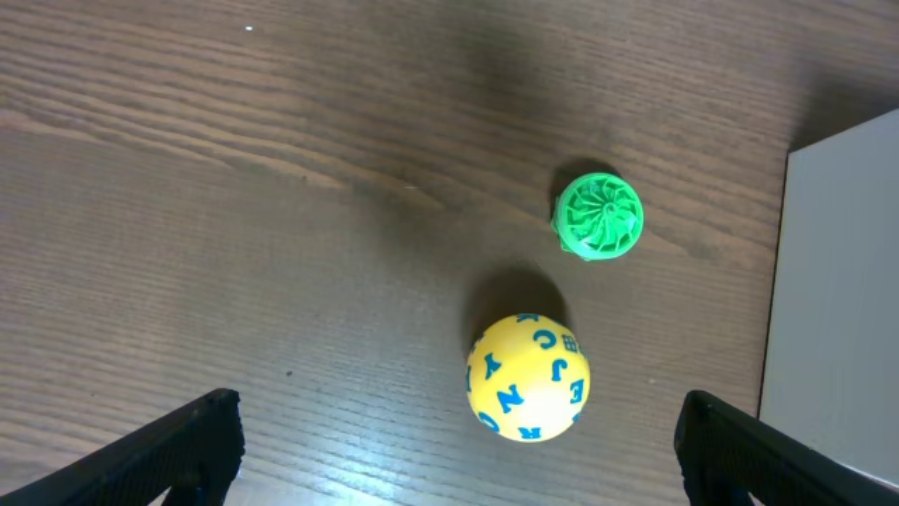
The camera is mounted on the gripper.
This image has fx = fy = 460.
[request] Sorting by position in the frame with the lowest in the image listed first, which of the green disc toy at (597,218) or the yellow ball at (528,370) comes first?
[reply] the yellow ball
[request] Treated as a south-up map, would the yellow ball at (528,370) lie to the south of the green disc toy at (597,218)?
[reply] no
